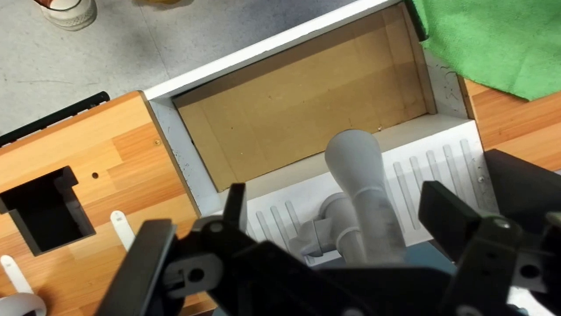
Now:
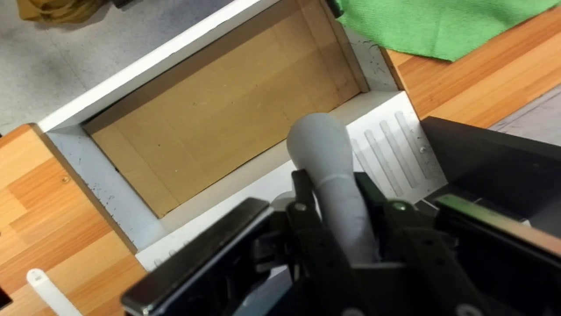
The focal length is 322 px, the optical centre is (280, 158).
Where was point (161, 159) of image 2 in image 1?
[231, 140]
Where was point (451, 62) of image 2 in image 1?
[528, 101]
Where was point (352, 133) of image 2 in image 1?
[414, 151]
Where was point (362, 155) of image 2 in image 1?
[419, 173]
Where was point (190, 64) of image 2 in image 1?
[274, 61]
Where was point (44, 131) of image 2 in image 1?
[148, 99]
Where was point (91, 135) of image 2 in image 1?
[178, 108]
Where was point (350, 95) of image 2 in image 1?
[416, 114]
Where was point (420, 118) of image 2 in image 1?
[484, 149]
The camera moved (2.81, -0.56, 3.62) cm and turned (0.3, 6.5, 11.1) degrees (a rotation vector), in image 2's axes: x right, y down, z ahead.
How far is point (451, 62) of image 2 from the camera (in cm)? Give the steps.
Same point in image 1: (528, 101)
Lens distortion: small
Without the rotation = (528, 101) rotated by (-0.3, -6.5, -11.1) degrees = (460, 67)
Disparity in x = 460 - 451 = 9 px, too small to triangulate
Depth ≈ 32.1 cm
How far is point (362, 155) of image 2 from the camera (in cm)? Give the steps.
Same point in image 1: (419, 173)
Lens distortion: small
Without the rotation = (419, 173) rotated by (-0.3, -6.5, -11.1) degrees = (378, 152)
Disparity in x = 378 - 362 = 16 px
Pixels from centre = 378 - 280 = 98 px
Depth = (focal length · move right - pixels from centre · move ahead) / disparity = (322 · 2.81 - 98 · 3.62) / 16 = (904.82 - 354.76) / 16 = 550.06 / 16 = 34.4 cm
